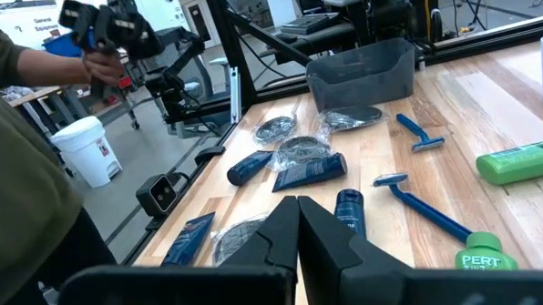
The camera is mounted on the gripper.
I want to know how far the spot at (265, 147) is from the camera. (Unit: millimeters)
559 millimeters, roughly.
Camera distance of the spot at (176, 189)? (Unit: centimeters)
Roughly 51 centimeters from the viewpoint.
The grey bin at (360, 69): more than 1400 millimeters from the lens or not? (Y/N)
N
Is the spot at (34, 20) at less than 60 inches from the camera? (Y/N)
N
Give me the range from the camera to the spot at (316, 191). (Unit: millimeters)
About 383 millimeters from the camera.
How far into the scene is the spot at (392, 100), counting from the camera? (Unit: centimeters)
Approximately 56 centimeters.
